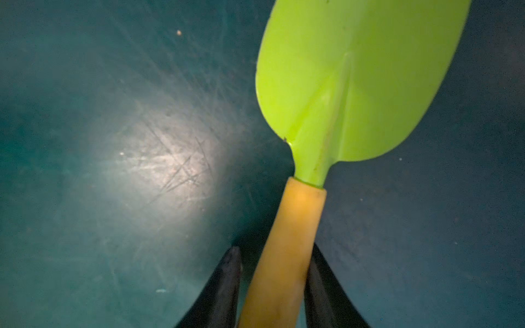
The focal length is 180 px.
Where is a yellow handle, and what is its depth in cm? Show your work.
Position in the image: (274, 297)
Edges: (262, 251), (308, 265)
Size in pixels = sqrt((308 - 262)^2 + (265 - 251)^2) = 48 px
Actual size ≈ 1.9 cm
Depth = focal length * actual size / size in pixels = 180 * 1.9 / 48 = 7.1 cm
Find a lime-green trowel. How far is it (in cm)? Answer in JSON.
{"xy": [352, 64], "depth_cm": 7.2}
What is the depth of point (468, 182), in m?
0.097
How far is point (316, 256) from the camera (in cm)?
8.1
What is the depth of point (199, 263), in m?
0.094
